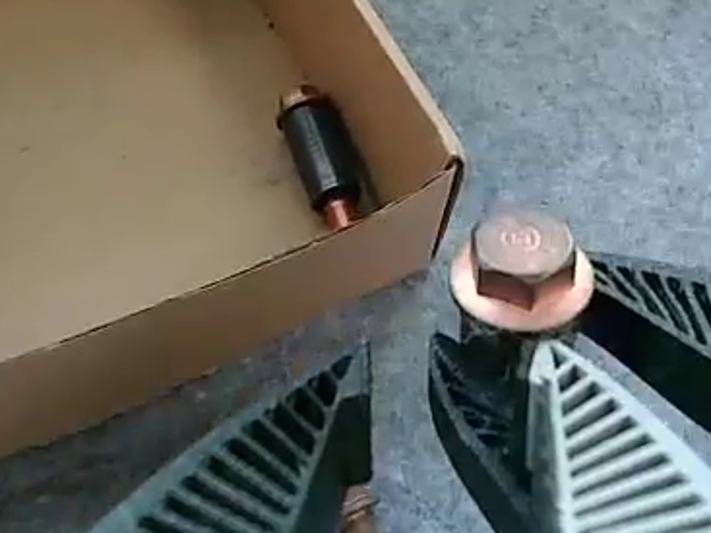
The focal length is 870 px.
Of the point at 692,165 and the point at 235,466, the one sitting further away is the point at 692,165.
The distance between the lens and the point at 266,78 is 31 cm.
distance from the point at 398,502 to the point at 467,297 is roughly 14 cm
Seen from the camera, the point at 398,502 lies further off than the point at 467,297 by about 12 cm.
